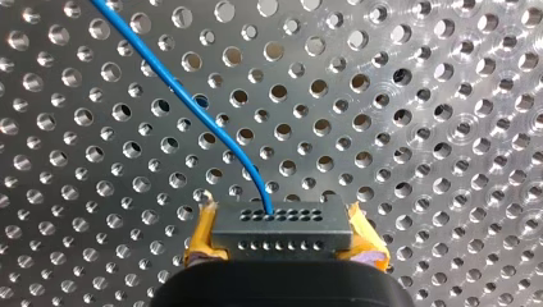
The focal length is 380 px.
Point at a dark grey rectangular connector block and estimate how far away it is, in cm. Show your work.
Location: (302, 233)
Edges: (212, 233), (348, 227)
Size in pixels = √((348 − 212)² + (233 − 227)²) = 136 px
Actual size ≈ 4.0 cm
Distance = focal length × actual size ÷ size in pixels = 380 × 4.0 ÷ 136 = 11.2 cm
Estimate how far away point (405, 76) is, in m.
0.194
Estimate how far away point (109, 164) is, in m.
0.206
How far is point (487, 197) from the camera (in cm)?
21.1
